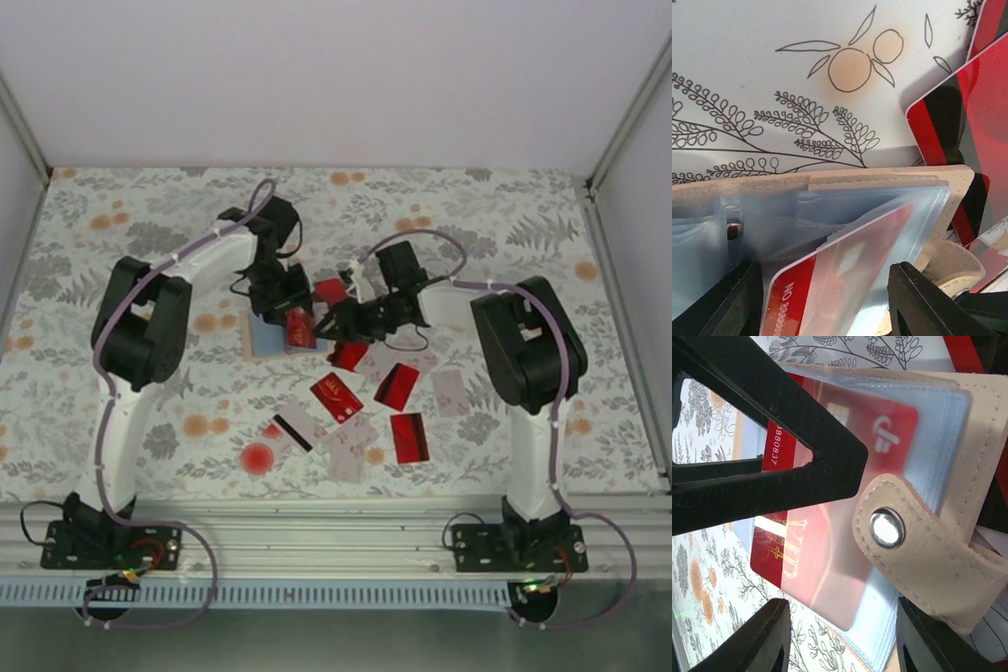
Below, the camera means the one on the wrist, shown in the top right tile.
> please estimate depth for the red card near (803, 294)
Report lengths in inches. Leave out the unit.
3.4
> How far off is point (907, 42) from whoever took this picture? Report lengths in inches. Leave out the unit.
3.0
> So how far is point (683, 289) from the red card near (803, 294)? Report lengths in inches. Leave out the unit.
1.3
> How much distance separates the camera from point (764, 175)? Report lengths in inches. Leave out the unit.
3.1
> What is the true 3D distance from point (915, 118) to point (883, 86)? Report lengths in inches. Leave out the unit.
0.6
